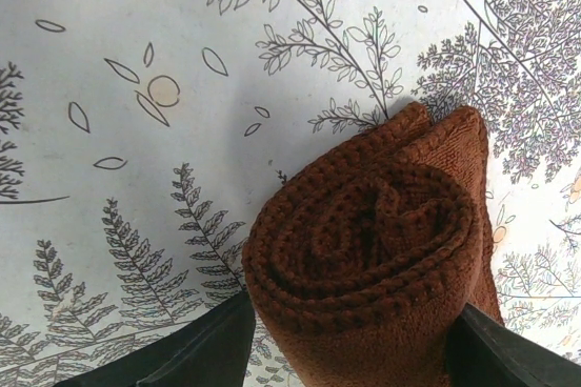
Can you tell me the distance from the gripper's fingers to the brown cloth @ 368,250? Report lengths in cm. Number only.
3.3

